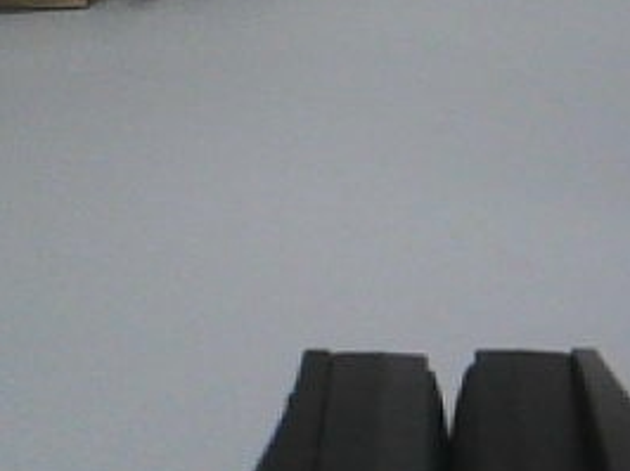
<question>Depth reading at pixel column 268, row 27? I need it in metres.</question>
<answer>Looking through the camera, pixel column 268, row 27 is about 2.20 m away.</answer>
<question>Please report the distance between the lens and pixel column 148, row 240. I need it in metres.</question>
<answer>The distance between the camera and pixel column 148, row 240 comes out to 1.68 m.</answer>
<question>pixel column 136, row 396 further from lens than pixel column 311, row 126</question>
<answer>No.</answer>
<question>camera to pixel column 233, row 469 distance pls
I need it in metres.</question>
<answer>The distance between the camera and pixel column 233, row 469 comes out to 1.33 m.</answer>
<question>Pixel column 299, row 3 is how far from the camera? I need it in metres.</question>
<answer>The distance from the camera to pixel column 299, row 3 is 2.28 m.</answer>
<question>how far is it pixel column 148, row 240 to pixel column 299, row 3
I need it in metres.</question>
<answer>Measured point to point, pixel column 148, row 240 and pixel column 299, row 3 are 0.78 m apart.</answer>
<question>How far apart, point to point, are pixel column 311, row 126 and pixel column 233, row 469? I need it in metres.</question>
<answer>As the crow flies, pixel column 311, row 126 to pixel column 233, row 469 is 0.73 m.</answer>
